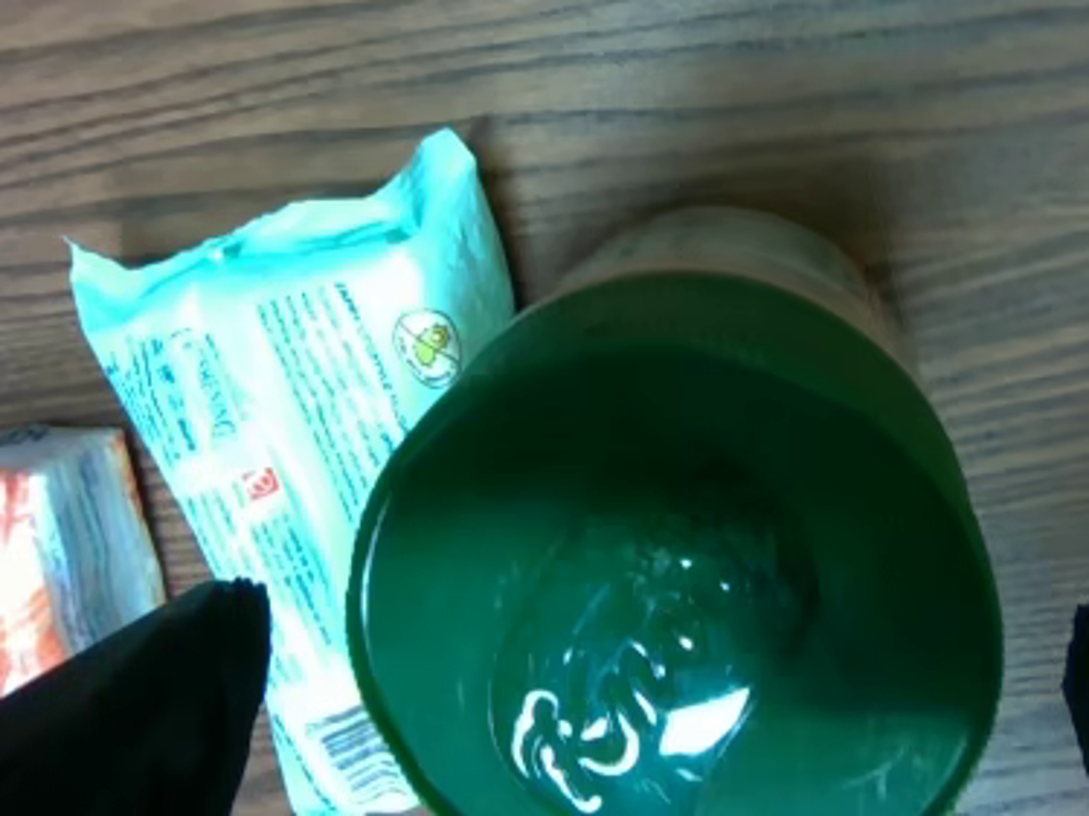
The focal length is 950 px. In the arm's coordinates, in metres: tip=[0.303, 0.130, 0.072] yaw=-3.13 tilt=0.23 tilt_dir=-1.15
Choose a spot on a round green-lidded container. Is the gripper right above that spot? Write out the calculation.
Round green-lidded container: pixel (675, 622)
Where the gripper would land: (669, 635)
Error right in the picture ≈ 0.001 m
Error up in the picture ≈ 0.002 m
Picture right, in the arm's axes = (cos(yaw), sin(yaw)) = (cos(-3.13), sin(-3.13)) = (-1.000, -0.012)
Picture up, in the arm's axes = (-sin(yaw), cos(yaw)) = (0.012, -1.000)
Move = error right * picture right + error up * picture up = 0.001 * (-1.000, -0.012) + 0.002 * (0.012, -1.000) = (-0.001, -0.002) m
Target = tip + move = (0.303, 0.130) + (-0.001, -0.002) = (0.302, 0.128) m
Distance to move = sqrt((-0.001)^2 + (-0.002)^2) = 0.002 m
Lined up (within 0.02 m)? 0.002 < 0.02, so yes
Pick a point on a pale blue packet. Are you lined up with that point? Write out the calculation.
Pale blue packet: pixel (288, 338)
Where the gripper would land: (669, 635)
Error right in the picture ≈ -0.069 m
Error up in the picture ≈ 0.013 m
Picture right, in the arm's axes = (cos(yaw), sin(yaw)) = (cos(-3.13), sin(-3.13)) = (-1.000, -0.012)
Picture up, in the arm's axes = (-sin(yaw), cos(yaw)) = (0.012, -1.000)
Move = error right * picture right + error up * picture up = -0.069 * (-1.000, -0.012) + 0.013 * (0.012, -1.000) = (0.069, -0.012) m
Target = tip + move = (0.303, 0.130) + (0.069, -0.012) = (0.372, 0.118) m
Distance to move = sqrt(0.069^2 + (-0.012)^2) = 0.070 m
Lined up (within 0.02 m)? 0.070 >= 0.02, so no
